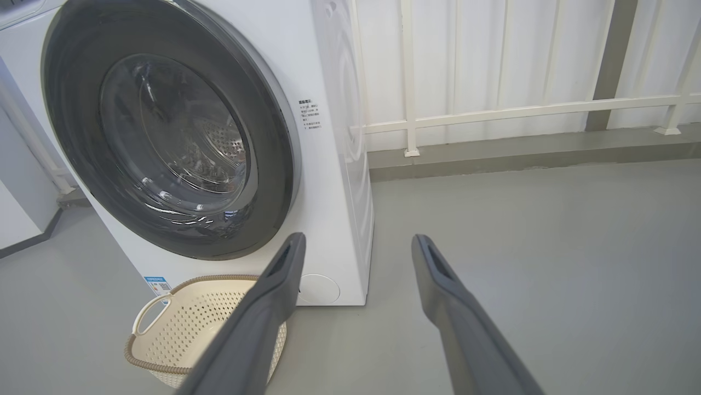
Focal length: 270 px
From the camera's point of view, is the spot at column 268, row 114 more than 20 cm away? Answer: yes
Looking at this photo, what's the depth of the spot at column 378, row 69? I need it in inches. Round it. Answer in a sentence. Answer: The depth of the spot at column 378, row 69 is 44 in.
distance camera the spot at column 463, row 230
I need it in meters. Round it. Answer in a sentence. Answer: The spot at column 463, row 230 has a depth from the camera of 0.86 m.
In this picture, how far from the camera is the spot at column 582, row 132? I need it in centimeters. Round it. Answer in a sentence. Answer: Seen from the camera, the spot at column 582, row 132 lies at a depth of 123 cm.
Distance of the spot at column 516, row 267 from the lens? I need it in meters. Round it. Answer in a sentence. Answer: Relative to the camera, the spot at column 516, row 267 sits at a depth of 0.68 m.
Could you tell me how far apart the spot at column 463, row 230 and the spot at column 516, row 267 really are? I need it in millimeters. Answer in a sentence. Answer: A string stretched from the spot at column 463, row 230 to the spot at column 516, row 267 would measure 205 mm.
